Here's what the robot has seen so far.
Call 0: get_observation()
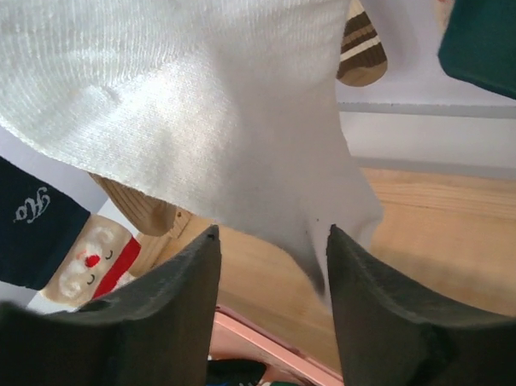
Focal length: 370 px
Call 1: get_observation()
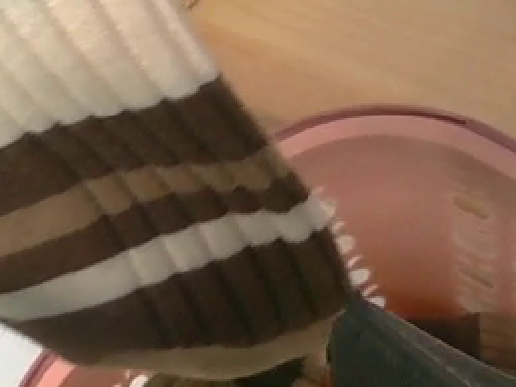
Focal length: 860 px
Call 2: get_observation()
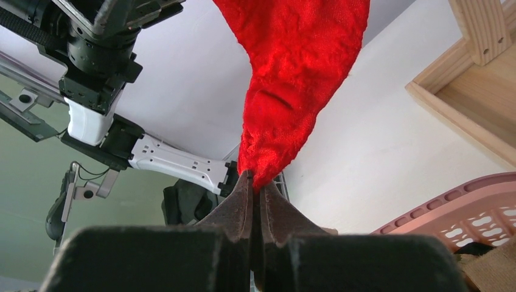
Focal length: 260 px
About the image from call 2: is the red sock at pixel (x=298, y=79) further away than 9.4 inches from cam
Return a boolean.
False
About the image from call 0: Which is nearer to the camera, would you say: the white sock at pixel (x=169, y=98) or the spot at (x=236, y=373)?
The white sock at pixel (x=169, y=98).
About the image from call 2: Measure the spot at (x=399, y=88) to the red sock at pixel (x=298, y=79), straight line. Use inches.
19 inches.
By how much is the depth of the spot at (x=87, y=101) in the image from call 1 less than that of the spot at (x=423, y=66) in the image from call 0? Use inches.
14 inches.
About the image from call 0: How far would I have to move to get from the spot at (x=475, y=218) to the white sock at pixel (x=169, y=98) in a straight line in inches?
14 inches.
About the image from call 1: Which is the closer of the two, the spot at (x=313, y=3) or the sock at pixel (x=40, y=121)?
The sock at pixel (x=40, y=121).
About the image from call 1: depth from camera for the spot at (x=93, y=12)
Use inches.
4 inches.
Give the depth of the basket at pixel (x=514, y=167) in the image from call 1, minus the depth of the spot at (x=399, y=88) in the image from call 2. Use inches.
-10 inches.
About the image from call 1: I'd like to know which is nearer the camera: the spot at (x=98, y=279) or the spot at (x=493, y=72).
The spot at (x=98, y=279).
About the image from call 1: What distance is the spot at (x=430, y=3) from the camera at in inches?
21 inches.
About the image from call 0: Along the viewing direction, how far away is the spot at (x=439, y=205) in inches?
16 inches.
